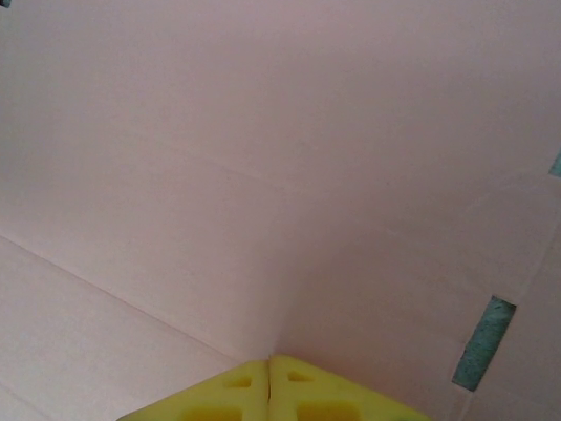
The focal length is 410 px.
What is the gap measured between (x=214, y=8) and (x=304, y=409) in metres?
0.09

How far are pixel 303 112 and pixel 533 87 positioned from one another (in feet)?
0.14

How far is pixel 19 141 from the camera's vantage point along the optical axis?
11.4cm

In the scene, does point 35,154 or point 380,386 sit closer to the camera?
point 380,386

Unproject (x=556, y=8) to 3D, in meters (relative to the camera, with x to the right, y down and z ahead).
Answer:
(0.050, -0.037, 0.077)

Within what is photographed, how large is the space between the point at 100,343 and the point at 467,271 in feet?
0.30

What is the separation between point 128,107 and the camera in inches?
4.06

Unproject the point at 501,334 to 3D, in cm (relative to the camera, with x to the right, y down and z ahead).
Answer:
(4.3, 2.4, 8.0)

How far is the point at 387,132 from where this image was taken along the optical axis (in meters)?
0.09

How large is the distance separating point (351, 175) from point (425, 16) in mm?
34

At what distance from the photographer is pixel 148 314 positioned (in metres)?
0.10

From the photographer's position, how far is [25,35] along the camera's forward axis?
112 mm

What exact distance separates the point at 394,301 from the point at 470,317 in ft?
0.05

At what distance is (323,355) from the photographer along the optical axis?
0.09 meters

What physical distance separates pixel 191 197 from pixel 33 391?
0.256 ft

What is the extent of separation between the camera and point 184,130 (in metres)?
0.10

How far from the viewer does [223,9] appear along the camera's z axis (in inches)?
3.75

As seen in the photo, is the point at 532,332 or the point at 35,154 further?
the point at 35,154

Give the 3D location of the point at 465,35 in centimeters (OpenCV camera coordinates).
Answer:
(3.6, -3.4, 8.1)

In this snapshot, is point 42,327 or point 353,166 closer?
point 353,166

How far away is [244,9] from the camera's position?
94 mm
